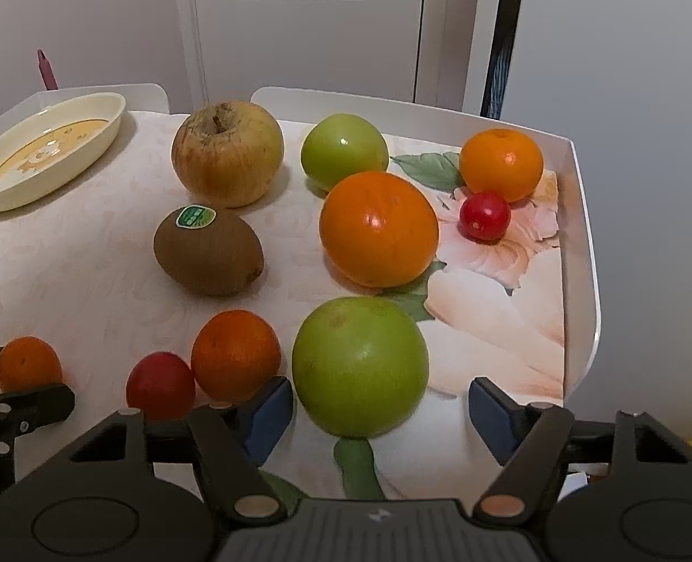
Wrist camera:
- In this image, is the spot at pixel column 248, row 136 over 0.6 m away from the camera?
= No.
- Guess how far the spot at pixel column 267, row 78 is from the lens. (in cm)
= 124.3
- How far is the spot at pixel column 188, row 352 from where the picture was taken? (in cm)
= 18.9
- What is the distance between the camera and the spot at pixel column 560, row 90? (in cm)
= 30.8
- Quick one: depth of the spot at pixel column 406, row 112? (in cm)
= 30.2
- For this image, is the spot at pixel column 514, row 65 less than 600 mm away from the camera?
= Yes.
